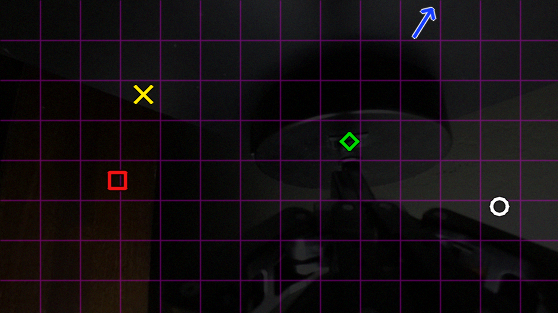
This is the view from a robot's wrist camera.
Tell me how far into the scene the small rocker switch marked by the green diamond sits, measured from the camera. About 175 mm.
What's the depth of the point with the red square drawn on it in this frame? Roughly 306 mm from the viewpoint.
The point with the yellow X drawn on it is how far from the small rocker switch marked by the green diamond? 120 mm or so.
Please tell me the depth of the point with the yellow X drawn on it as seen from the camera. I'd say 193 mm.
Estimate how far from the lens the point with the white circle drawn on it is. That's 299 mm.
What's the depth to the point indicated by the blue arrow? 138 mm or so.
